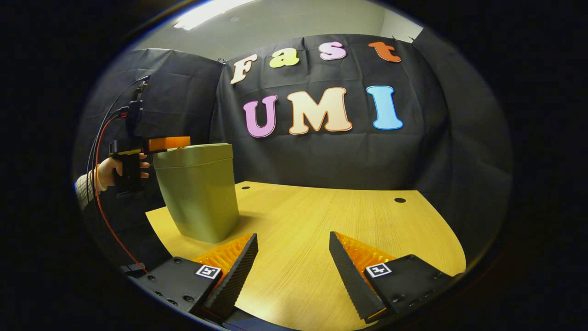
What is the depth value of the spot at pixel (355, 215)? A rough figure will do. 47 cm
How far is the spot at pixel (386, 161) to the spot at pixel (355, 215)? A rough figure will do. 41 cm
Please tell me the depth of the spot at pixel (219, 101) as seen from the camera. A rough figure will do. 107 cm
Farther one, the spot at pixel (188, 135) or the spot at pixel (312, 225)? The spot at pixel (188, 135)
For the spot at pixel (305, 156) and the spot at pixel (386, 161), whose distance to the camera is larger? The spot at pixel (305, 156)
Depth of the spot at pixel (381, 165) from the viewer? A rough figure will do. 67 cm
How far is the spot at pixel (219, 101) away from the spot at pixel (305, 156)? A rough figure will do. 99 cm
